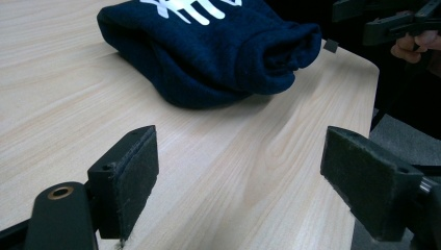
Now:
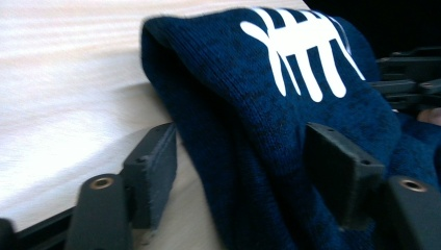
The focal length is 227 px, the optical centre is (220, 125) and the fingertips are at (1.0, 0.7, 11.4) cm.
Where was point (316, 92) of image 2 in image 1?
[204, 20]
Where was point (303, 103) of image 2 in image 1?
[195, 27]
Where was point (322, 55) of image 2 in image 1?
[205, 4]
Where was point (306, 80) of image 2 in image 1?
[195, 17]
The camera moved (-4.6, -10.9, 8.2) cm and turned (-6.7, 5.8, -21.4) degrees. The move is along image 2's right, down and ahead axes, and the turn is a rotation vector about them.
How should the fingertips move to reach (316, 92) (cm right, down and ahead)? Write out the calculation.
Same point in image 1: (204, 20)
Lens distortion: small
Without the rotation = (204, 20) rotated by (6.7, -5.8, 21.4) degrees = (227, -17)
Parallax in y = -17 - 92 = -109 px
Pixels from centre = -17 - 125 = -142 px
Depth = (focal length * move down - pixels from centre * move ahead) / parallax = (227 * (-10.9) - (-142) * 8.2) / (-109) = (-2474.3 - (-1164.4)) / (-109) = -1309.9 / (-109) = 12.0 cm
Right of the camera = (x - centre x) * depth / focal length = (316 - 220) * 12.0 / 227 = 5.1 cm
Down from the camera = (y - centre y) * depth / focal length = (92 - 125) * 12.0 / 227 = -1.7 cm
From the fingertips = (right, down, depth) - fingertips = (5.1, -1.7, 12.0) - (1.0, 0.7, 11.4) = (4.1, -2.4, 0.6) cm
Is that point where the fingertips would close? no
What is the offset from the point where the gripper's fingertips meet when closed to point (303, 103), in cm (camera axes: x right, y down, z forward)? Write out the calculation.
Same point in image 1: (195, 27)
Lens distortion: small
Without the rotation = (195, 27) rotated by (6.7, -5.8, 21.4) degrees = (215, -14)
Parallax in y = -14 - 103 = -117 px
Pixels from centre = -14 - 125 = -139 px
Depth = (focal length * move down - pixels from centre * move ahead) / parallax = (227 * (-10.9) - (-139) * 8.2) / (-117) = (-2474.3 - (-1139.8)) / (-117) = -1334.5 / (-117) = 11.4 cm
Right of the camera = (x - centre x) * depth / focal length = (303 - 220) * 11.4 / 227 = 4.2 cm
Down from the camera = (y - centre y) * depth / focal length = (103 - 125) * 11.4 / 227 = -1.1 cm
From the fingertips = (right, down, depth) - fingertips = (4.2, -1.1, 11.4) - (1.0, 0.7, 11.4) = (3.2, -1.8, 0.0) cm
Is that point where the fingertips would close? maybe
